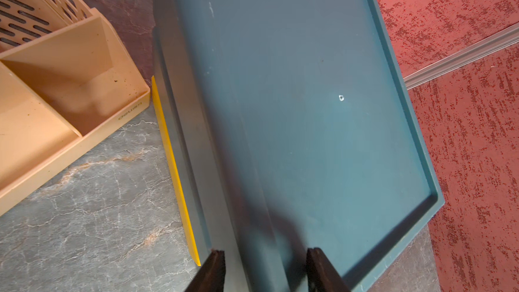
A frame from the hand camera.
How far left or right of the fingertips is the beige slotted file rack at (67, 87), in centimetres? From here, 22.6 centimeters to the left.
Looking at the wrist camera feed, what's the up/down separation between the beige slotted file rack and the gripper's pointing line, in centimetres? About 4.3 centimeters up.
Checking: how far is the beige slotted file rack from my camera right now, in centimetres? 22.5 centimeters or so.
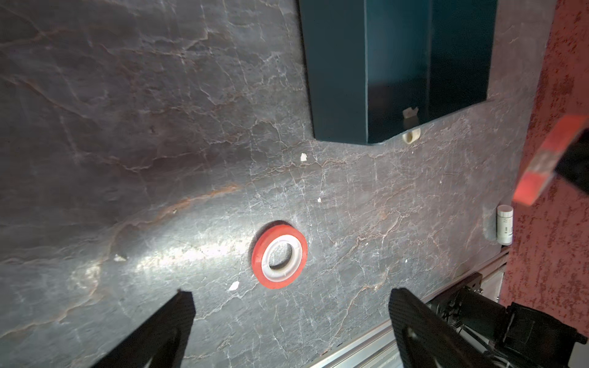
How far left or right of the fingertips is the red tape roll at (281, 234), in centimetres? From here, 0.9 centimeters to the left.
Checking: how far is the red tape roll at (281, 234) from my camera right now, in centimetres? 17.5 centimeters or so.
